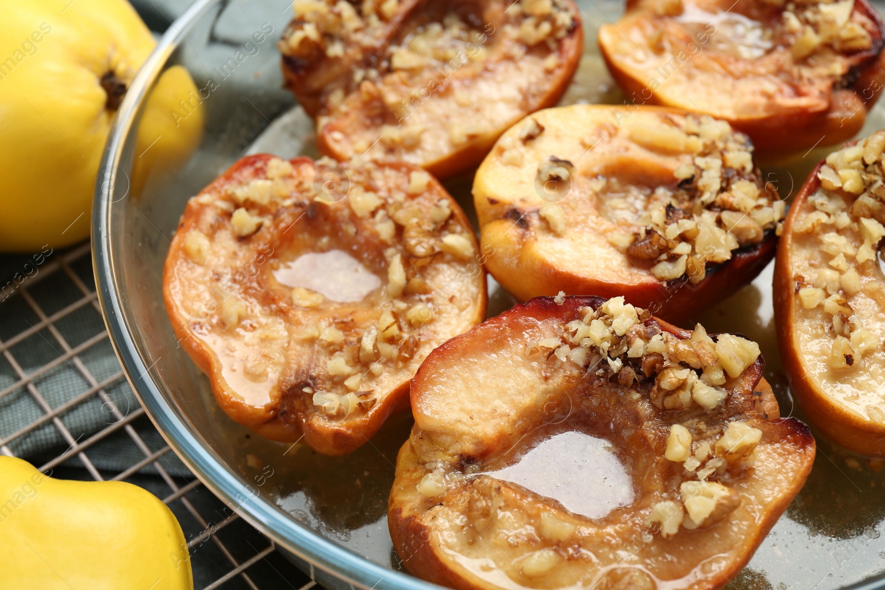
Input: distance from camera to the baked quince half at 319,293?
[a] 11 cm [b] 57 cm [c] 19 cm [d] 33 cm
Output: [d]
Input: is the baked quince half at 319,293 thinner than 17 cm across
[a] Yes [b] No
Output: [a]
